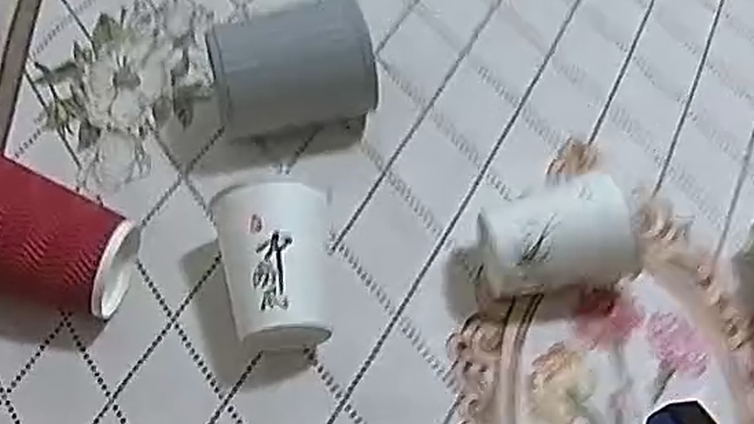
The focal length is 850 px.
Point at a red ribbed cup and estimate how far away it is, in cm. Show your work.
Position in the image: (24, 236)
Edge pixels: (18, 297), (52, 180)
Size in pixels = √((52 - 18)² + (297 - 180)²) = 122 px
Physical size ≈ 7.3 cm
Depth = focal length · physical size / size in pixels = 850 · 7.3 / 122 = 50.9 cm
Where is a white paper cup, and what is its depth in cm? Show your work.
Position in the image: (268, 224)
Edge pixels: (268, 178), (274, 347)
Size in pixels = √((274 - 268)² + (347 - 178)²) = 169 px
Physical size ≈ 9.6 cm
Depth = focal length · physical size / size in pixels = 850 · 9.6 / 169 = 48.3 cm
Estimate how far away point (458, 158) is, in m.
0.574
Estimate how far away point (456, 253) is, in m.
0.531
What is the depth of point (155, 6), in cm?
67.1
